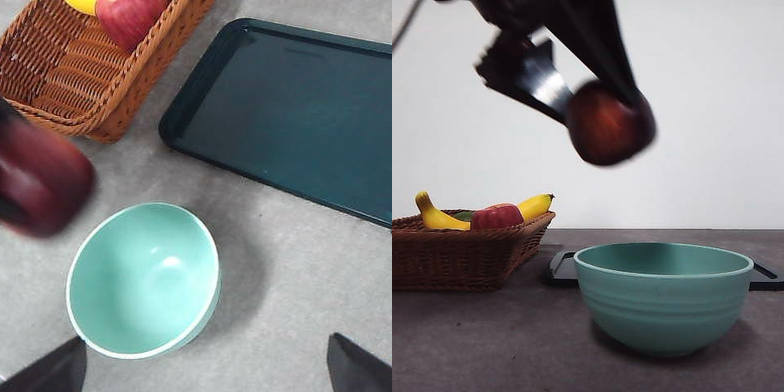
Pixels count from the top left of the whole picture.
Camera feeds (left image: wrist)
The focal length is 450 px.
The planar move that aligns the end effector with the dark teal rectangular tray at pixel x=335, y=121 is 11 centimeters to the right and 3 centimeters up.
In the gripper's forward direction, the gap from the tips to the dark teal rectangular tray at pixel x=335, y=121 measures 30 centimeters.
